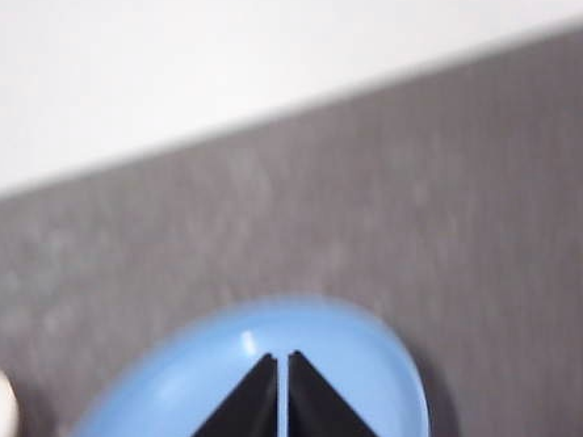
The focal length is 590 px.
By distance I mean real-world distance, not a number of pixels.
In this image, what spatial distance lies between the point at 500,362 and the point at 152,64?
0.585m

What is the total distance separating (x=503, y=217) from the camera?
40.7cm

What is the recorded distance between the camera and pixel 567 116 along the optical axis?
0.495 metres

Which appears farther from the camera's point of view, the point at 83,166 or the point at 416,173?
the point at 83,166

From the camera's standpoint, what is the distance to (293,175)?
58.8 centimetres

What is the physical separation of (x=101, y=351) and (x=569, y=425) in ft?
1.042

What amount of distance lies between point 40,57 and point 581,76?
62.6 centimetres

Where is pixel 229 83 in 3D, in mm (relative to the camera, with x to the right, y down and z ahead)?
(-78, -169, 739)

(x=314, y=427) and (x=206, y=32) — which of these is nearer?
(x=314, y=427)

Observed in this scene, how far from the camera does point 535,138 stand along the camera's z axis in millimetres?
482

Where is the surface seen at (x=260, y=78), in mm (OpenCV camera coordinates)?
(-38, -173, 731)

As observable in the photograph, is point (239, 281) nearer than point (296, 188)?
Yes

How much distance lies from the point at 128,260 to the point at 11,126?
39.3cm

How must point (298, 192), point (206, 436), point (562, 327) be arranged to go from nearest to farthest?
point (206, 436) → point (562, 327) → point (298, 192)

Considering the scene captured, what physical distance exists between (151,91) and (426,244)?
0.480 meters

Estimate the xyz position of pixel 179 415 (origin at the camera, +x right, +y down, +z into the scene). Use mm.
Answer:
(-65, 114, 340)

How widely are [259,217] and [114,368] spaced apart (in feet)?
0.615

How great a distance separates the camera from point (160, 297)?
0.475 m

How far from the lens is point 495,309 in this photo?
33.5cm

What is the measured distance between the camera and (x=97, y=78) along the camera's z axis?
2.502 feet

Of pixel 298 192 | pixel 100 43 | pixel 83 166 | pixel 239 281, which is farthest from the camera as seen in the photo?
pixel 83 166

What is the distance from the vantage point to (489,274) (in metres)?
0.361

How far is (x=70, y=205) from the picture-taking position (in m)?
0.750
